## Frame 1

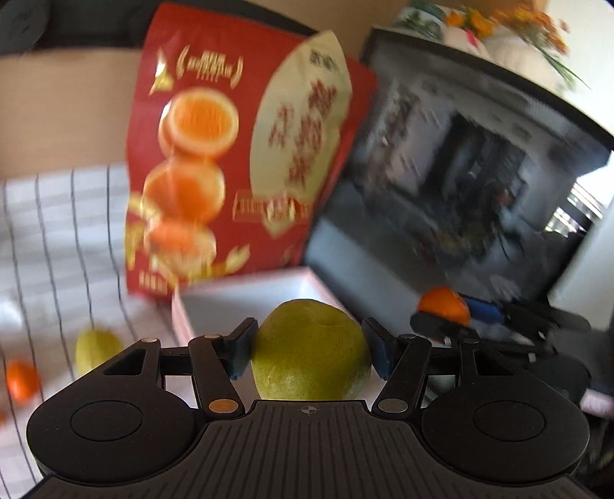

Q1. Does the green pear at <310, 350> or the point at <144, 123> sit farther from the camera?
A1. The point at <144, 123> is further.

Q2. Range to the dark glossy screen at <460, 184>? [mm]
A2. 324 millimeters, roughly.

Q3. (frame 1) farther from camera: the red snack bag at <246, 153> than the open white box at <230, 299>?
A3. nope

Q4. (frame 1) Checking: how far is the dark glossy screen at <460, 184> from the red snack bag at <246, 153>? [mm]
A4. About 265 millimeters.

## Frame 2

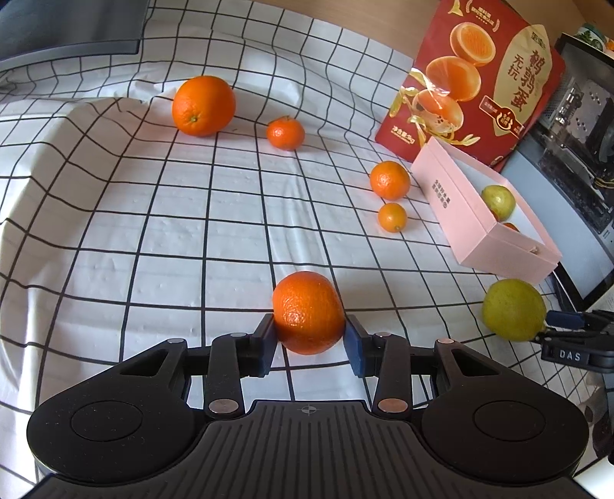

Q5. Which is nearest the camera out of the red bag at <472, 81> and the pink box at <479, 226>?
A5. The closer one is the pink box.

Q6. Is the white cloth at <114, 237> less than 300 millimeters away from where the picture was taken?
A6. yep

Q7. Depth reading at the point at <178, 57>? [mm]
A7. It's 291 millimeters away.

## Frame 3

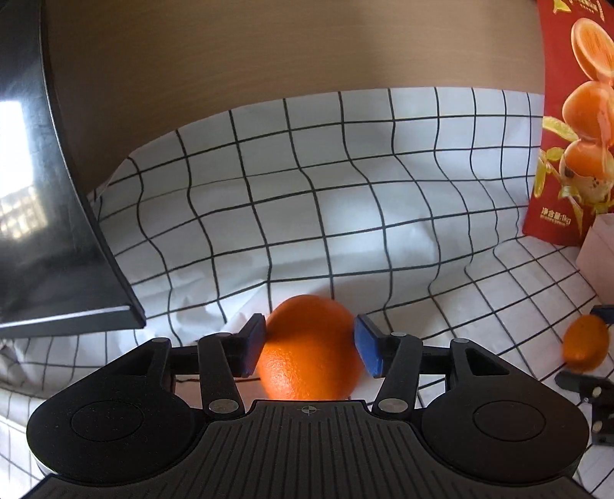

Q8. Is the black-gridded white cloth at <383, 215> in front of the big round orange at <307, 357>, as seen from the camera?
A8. nope

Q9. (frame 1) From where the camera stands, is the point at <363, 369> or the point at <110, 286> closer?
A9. The point at <363, 369>, by the look of it.

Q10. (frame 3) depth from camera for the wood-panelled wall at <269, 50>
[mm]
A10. Estimated at 192 millimeters.

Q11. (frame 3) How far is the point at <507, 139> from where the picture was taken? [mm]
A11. Close to 251 millimeters.

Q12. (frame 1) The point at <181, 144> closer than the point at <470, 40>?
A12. yep

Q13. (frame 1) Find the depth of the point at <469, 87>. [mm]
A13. The point at <469, 87> sits about 264 millimeters away.

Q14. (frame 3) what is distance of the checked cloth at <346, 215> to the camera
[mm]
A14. Looks like 220 millimeters.

